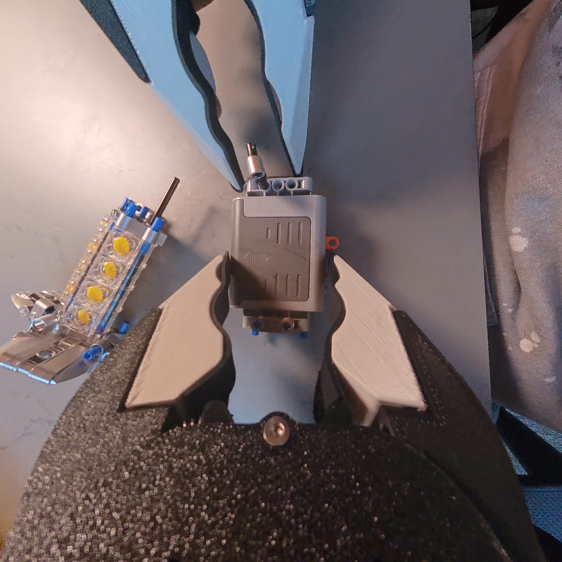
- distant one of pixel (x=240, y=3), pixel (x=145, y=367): pixel (x=240, y=3)
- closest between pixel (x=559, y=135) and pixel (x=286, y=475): pixel (x=286, y=475)
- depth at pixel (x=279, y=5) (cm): 9.2
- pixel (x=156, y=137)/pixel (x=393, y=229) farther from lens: pixel (x=156, y=137)
